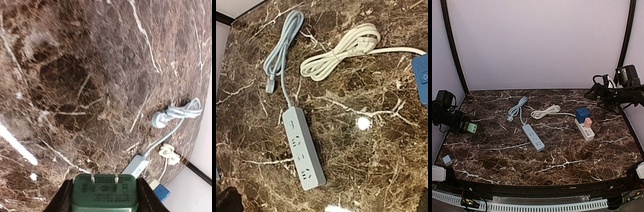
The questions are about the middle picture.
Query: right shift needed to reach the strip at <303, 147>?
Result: no
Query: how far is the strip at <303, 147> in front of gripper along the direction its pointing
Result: Roughly 0.265 m.
